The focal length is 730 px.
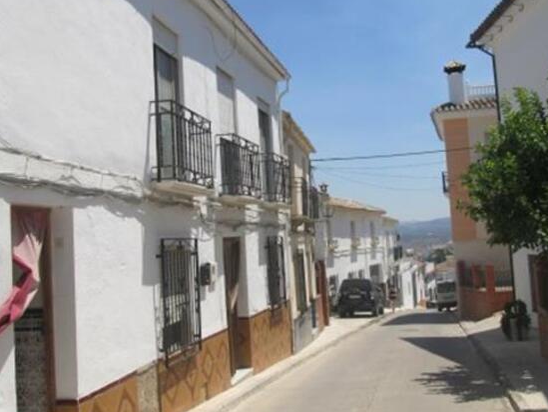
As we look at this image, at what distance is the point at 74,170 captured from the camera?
280 inches

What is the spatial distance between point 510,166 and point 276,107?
7568 mm

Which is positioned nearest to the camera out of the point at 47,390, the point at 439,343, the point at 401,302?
the point at 47,390

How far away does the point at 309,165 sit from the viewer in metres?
26.7

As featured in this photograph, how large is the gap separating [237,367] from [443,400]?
14.9ft

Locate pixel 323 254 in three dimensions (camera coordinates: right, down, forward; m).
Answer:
(2.07, 2.00, 30.25)

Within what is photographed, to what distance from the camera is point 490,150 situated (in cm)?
1096

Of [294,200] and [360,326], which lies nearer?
[294,200]

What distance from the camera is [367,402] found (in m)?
10.1

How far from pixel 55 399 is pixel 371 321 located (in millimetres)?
23469

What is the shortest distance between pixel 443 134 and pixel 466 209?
701 inches

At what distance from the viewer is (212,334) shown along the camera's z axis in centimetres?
1115

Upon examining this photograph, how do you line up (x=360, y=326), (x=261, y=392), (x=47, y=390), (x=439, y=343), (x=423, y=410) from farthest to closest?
1. (x=360, y=326)
2. (x=439, y=343)
3. (x=261, y=392)
4. (x=423, y=410)
5. (x=47, y=390)

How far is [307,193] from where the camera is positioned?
22.4 m

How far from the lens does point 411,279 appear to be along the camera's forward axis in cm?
6235

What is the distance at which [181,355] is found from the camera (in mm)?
9695

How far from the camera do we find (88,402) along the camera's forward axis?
23.3 feet

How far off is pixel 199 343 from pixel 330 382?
314 cm

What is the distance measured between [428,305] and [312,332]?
30.7m

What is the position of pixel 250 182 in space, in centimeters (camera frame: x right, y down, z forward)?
(-43, -42, 1309)

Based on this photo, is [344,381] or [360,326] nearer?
[344,381]

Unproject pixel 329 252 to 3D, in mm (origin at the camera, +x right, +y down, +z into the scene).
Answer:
(2613, 2159, 34037)

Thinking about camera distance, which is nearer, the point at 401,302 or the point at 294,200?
the point at 294,200
